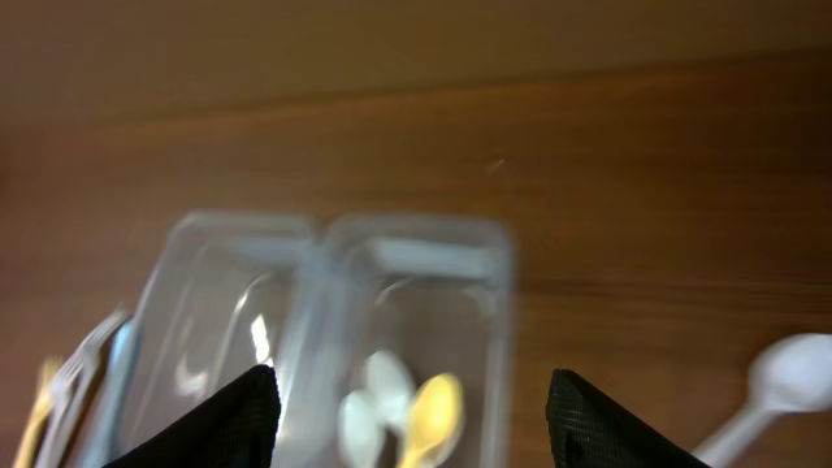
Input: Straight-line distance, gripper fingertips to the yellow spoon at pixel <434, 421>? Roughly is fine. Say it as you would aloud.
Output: two hundred thirty-one millimetres
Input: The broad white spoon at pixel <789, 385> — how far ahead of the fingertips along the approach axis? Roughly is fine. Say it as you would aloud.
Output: one hundred forty-six millimetres
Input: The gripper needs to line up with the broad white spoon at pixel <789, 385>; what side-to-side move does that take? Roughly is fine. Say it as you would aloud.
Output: two hundred fifty-six millimetres right
